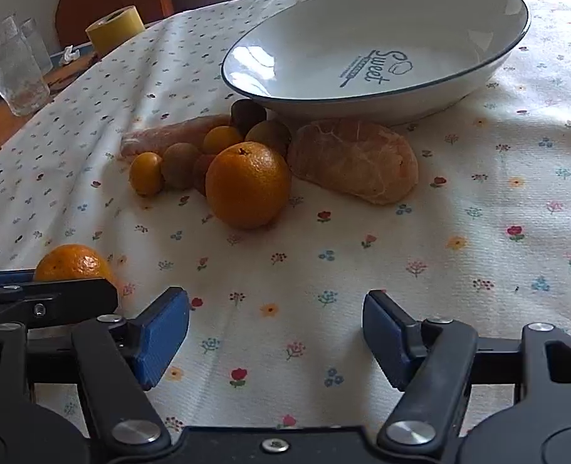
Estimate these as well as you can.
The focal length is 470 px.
distance from camera to the point at column 329, row 376?
15.9 cm
Who is nearer to the camera, the point at column 378, row 42 or the point at column 422, row 125?
the point at column 422, row 125
I want to know how far the point at column 322, row 211 is from the camera.
22.3 cm
How far does the camera sit from the point at column 194, row 26?
55.1 cm
Is the point at column 546, row 282 or is the point at column 62, row 387 the farther one from the camera?
the point at column 62, row 387
Taking depth into account, what's the distance between the point at column 329, row 376 and the point at column 546, row 282?
8.7 cm
